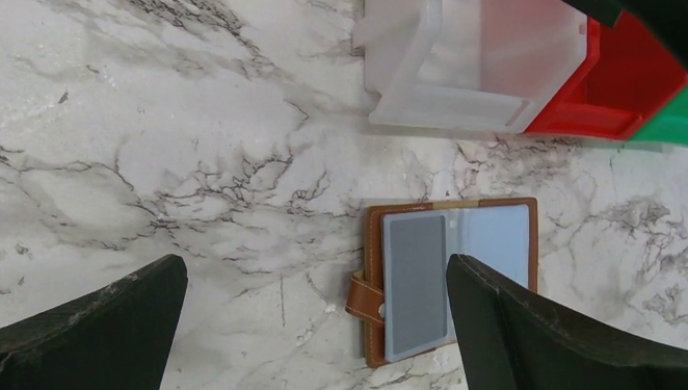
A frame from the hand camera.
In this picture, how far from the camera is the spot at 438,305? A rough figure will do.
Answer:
31 centimetres
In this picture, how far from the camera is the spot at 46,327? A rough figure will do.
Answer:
8 centimetres
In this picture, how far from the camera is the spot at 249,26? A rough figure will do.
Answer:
26 centimetres
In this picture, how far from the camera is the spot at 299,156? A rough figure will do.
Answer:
27 centimetres
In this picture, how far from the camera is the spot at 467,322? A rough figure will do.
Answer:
13 centimetres
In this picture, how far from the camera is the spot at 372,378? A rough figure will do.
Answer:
30 centimetres
